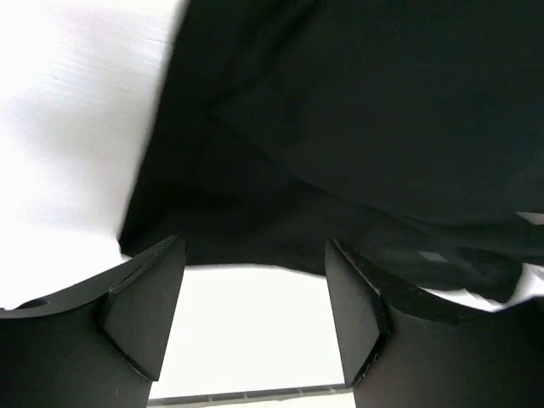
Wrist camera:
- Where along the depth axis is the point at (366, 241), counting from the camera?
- about 32.1 centimetres
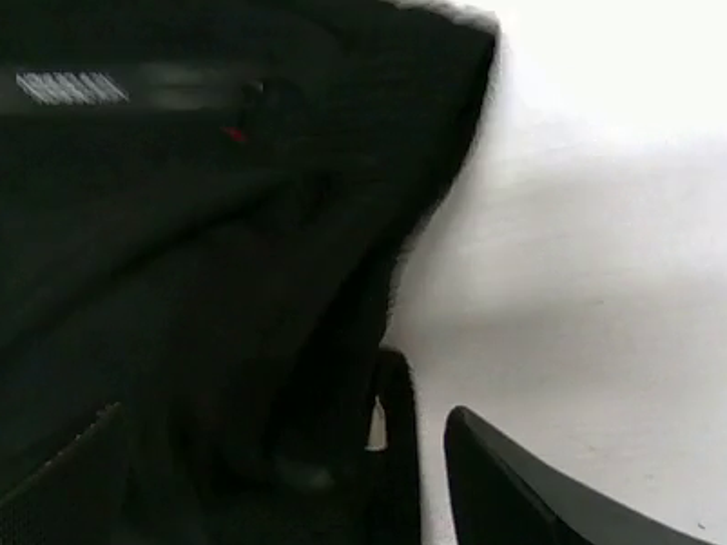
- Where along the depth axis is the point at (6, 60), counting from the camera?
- about 24.4 centimetres
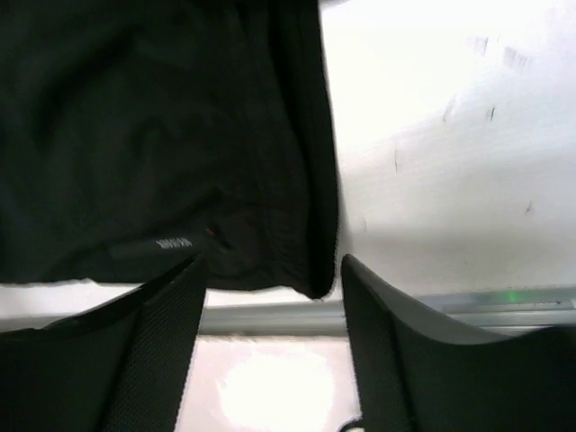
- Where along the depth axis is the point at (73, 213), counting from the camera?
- about 33.8 centimetres
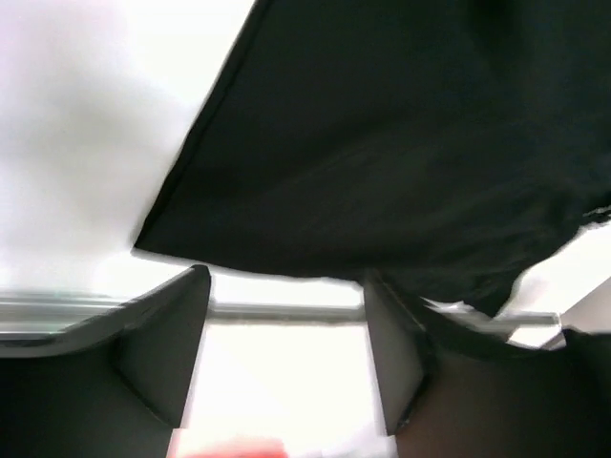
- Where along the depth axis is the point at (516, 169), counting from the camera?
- about 34.5 centimetres
